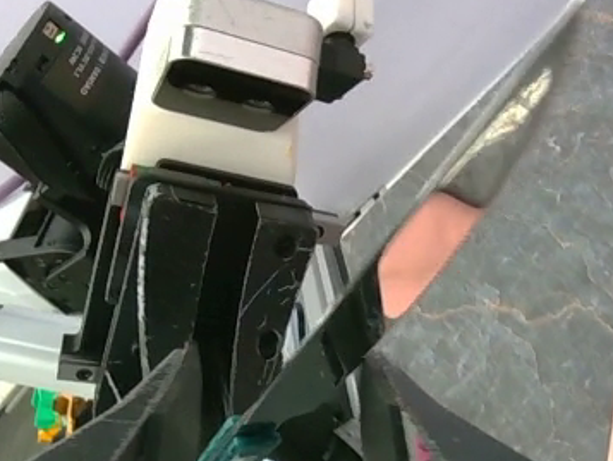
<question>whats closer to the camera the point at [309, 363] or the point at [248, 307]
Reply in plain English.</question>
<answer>Between the point at [309, 363] and the point at [248, 307], the one more in the foreground is the point at [309, 363].</answer>
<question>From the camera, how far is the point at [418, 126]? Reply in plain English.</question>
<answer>The distance from the camera to the point at [418, 126] is 0.770 metres.</answer>
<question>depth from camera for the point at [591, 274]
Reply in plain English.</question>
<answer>Looking through the camera, the point at [591, 274] is about 0.455 metres away.</answer>
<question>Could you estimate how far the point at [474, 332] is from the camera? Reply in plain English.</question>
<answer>The photo places the point at [474, 332] at a depth of 0.508 metres.</answer>
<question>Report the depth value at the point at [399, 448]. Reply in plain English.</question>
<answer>The camera sees the point at [399, 448] at a depth of 0.092 metres.</answer>
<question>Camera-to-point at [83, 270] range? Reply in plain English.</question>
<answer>In camera coordinates, the point at [83, 270] has a depth of 0.325 metres.</answer>
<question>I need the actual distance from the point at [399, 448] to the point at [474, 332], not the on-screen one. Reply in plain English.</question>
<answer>The segment joining the point at [399, 448] and the point at [474, 332] has a length of 0.434 metres.</answer>
